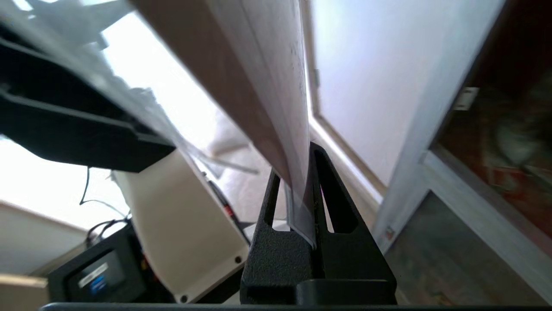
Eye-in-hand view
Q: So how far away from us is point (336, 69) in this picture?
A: Around 973 mm
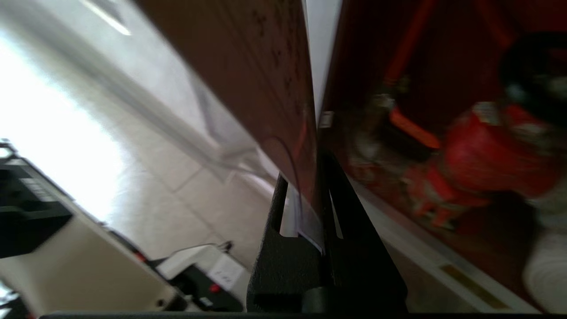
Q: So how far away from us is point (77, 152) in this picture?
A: Around 1576 mm
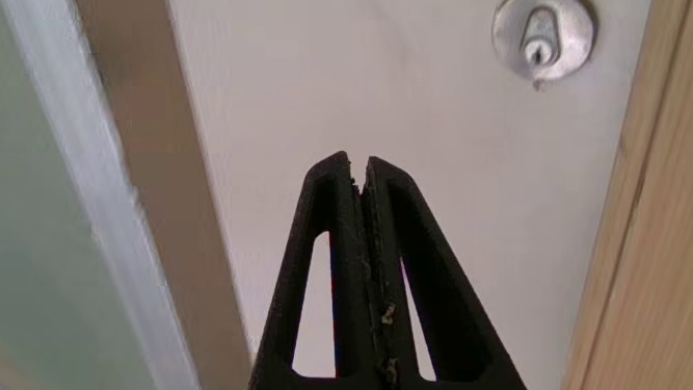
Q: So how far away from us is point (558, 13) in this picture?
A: Around 325 mm
